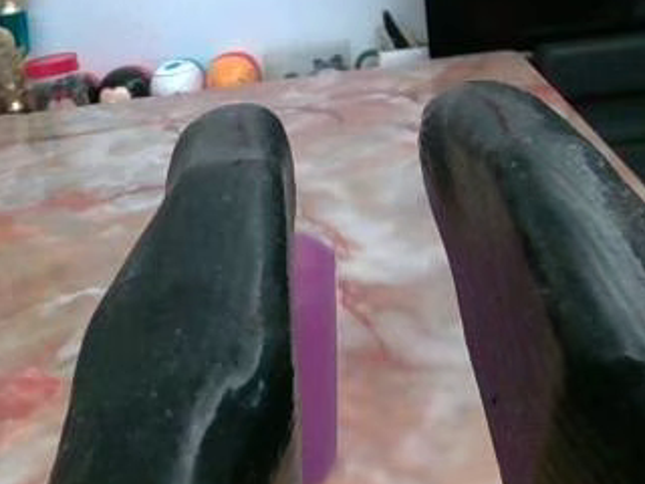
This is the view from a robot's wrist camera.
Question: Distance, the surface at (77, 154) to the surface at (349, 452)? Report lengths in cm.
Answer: Approx. 56.2 cm

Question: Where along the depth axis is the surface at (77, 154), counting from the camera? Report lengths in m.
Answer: Approx. 0.801 m

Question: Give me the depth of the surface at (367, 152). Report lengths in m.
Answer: Approx. 0.680 m

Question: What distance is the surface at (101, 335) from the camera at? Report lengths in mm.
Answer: Approx. 66 mm

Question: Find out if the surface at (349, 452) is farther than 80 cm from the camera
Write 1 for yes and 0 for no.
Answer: 0

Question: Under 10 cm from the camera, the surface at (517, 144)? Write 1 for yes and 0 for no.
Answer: 1

